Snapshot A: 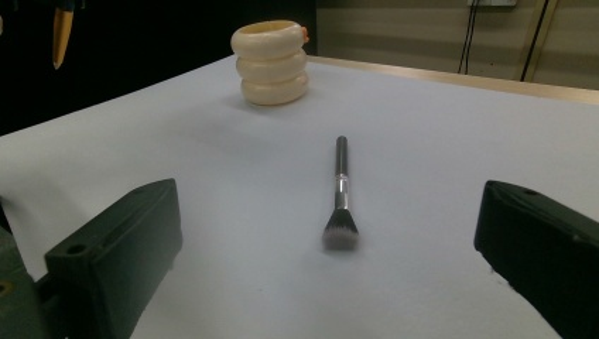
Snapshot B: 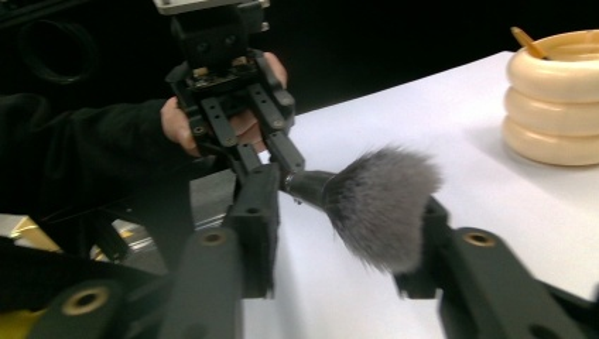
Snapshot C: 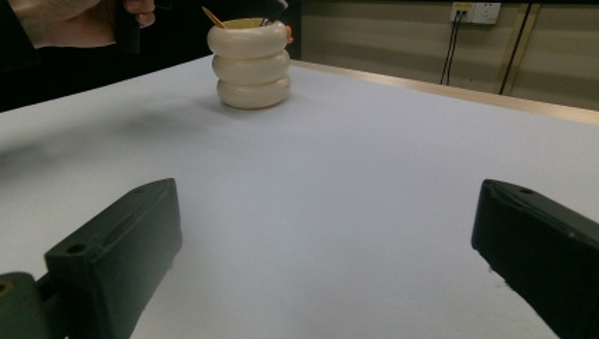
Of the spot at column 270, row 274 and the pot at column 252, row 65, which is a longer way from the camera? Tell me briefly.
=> The pot at column 252, row 65 is farther.
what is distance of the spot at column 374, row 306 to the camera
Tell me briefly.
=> Depth: 168 mm.
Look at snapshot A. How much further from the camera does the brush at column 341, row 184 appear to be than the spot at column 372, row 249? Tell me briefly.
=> Depth difference is 49 mm.
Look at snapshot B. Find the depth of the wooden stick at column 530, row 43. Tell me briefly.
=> Somewhere near 286 mm.
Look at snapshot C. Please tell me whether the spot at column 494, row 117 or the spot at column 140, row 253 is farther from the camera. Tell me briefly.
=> The spot at column 494, row 117, by depth.
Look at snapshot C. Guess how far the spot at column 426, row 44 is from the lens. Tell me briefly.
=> Looks like 1371 mm.
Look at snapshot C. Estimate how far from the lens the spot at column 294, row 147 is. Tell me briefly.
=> Estimated at 317 mm.
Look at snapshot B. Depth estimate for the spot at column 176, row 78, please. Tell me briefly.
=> It's roughly 213 mm from the lens.
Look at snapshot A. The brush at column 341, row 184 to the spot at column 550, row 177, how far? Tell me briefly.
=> About 174 mm, straight-line.
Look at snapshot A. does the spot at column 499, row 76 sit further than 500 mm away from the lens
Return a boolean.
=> True
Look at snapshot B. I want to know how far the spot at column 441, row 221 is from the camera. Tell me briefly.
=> About 72 mm from the camera.
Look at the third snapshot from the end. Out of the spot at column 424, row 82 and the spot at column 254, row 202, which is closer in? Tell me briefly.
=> The spot at column 254, row 202 is nearer the lens.
